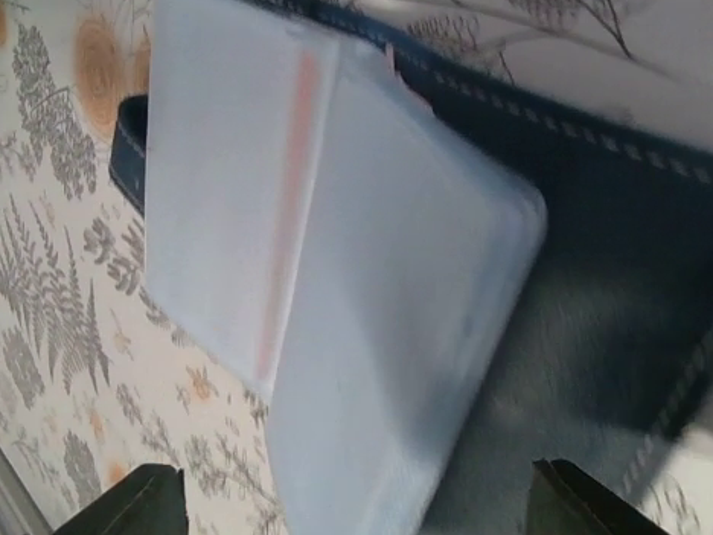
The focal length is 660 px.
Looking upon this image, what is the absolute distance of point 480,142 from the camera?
112 millimetres

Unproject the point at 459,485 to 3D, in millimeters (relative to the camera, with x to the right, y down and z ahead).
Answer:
(21, 44, 133)

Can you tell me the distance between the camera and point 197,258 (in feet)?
0.578

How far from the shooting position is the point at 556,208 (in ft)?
0.345

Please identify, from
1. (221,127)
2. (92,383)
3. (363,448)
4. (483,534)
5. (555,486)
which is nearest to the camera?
(555,486)

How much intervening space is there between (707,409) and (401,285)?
0.050m

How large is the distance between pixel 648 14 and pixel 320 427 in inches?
3.44

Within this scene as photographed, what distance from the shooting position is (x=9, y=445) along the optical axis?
47.0 centimetres

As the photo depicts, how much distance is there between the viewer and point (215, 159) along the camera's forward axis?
0.159 m

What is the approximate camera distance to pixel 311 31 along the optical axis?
129 mm

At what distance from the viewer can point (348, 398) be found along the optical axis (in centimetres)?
11.2

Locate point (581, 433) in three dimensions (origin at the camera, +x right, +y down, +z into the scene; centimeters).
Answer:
(3.8, 2.8, 11.1)

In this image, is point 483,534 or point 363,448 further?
point 483,534

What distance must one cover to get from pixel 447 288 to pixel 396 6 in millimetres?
64

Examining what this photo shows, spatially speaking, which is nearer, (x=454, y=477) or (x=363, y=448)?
(x=363, y=448)

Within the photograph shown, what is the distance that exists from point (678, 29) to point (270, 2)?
0.088 m

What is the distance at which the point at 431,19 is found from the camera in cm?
11.8

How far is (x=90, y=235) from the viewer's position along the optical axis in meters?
0.262

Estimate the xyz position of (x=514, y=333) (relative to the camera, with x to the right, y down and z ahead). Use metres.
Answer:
(0.028, 0.012, 0.117)

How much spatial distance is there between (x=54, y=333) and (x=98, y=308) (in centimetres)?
7.1

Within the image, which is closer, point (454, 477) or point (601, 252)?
point (601, 252)

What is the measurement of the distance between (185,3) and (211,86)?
0.066 ft

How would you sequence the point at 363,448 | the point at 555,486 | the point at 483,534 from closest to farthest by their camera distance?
the point at 555,486 < the point at 363,448 < the point at 483,534
